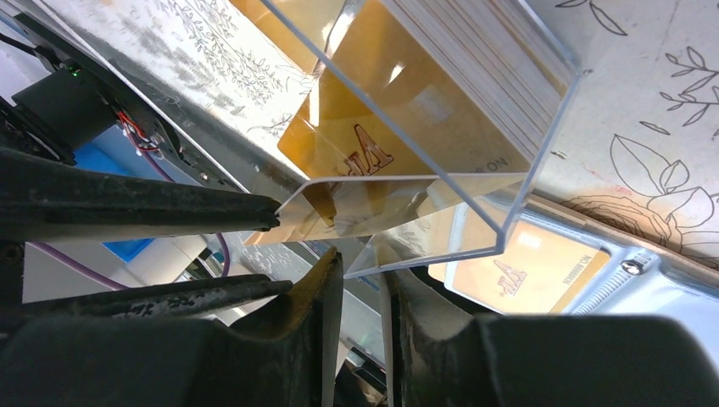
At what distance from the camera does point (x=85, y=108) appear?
33.8 cm

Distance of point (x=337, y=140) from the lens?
11.6 cm

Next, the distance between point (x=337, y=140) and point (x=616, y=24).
7.9 cm

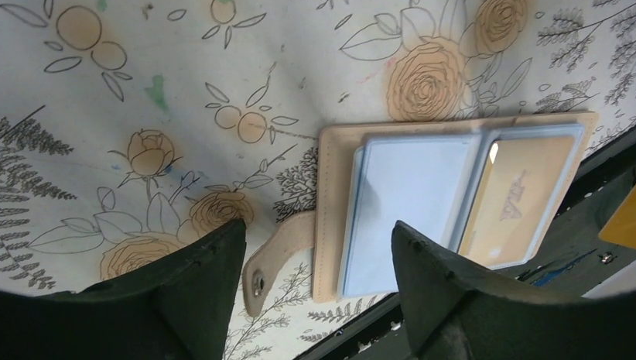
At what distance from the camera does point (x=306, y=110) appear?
13.4 cm

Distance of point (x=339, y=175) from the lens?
15.0 cm

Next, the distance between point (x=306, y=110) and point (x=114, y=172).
7.6 cm

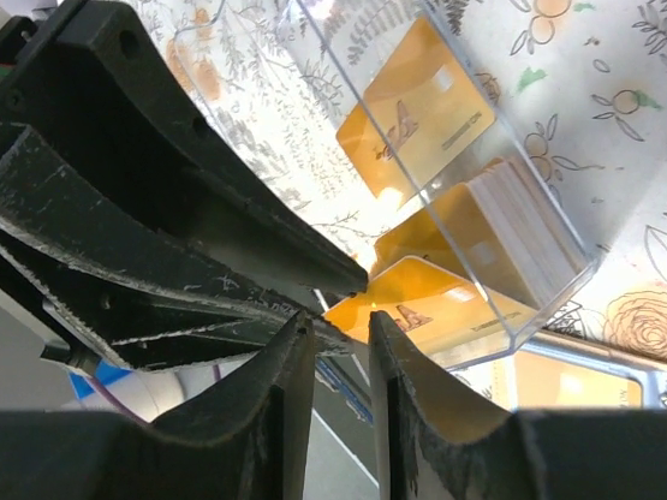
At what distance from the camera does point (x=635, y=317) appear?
19.5 cm

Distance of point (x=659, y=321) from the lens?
18.9 cm

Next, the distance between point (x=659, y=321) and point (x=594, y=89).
8.8 cm

